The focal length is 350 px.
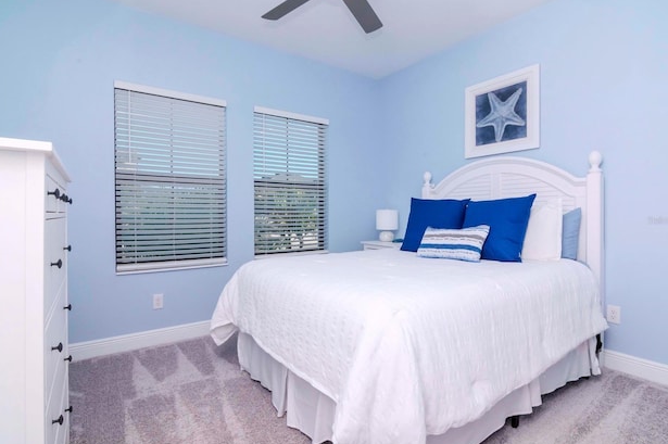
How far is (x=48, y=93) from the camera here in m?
2.36

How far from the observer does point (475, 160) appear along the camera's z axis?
3071mm

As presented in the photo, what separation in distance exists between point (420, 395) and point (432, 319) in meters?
0.25

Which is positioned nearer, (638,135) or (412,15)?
(638,135)

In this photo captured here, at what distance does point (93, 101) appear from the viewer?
8.26 ft

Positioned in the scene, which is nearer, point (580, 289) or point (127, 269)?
point (580, 289)

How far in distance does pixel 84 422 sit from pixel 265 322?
968 millimetres

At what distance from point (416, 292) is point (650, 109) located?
201cm

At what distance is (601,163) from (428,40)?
176 centimetres

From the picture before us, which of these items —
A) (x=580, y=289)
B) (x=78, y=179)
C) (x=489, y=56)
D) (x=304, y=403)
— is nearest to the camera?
(x=304, y=403)

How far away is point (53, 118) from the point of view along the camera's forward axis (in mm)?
2376

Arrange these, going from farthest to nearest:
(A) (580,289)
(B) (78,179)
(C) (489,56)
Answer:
(C) (489,56) > (B) (78,179) > (A) (580,289)

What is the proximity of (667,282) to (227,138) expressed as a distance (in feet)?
10.7

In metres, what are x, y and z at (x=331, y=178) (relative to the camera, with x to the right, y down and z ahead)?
(-0.02, -0.46, 3.71)

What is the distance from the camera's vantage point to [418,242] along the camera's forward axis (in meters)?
2.75

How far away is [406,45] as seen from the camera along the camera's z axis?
3217 millimetres

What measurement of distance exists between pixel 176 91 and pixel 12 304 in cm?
236

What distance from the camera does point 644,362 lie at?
2.12m

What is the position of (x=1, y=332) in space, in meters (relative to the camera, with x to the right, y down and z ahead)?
(-0.80, 0.27, 0.86)

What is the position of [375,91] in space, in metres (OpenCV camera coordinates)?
(0.48, -1.51, 4.04)

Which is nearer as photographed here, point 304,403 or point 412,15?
point 304,403

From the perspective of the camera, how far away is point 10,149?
2.81 feet

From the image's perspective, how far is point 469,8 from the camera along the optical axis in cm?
263
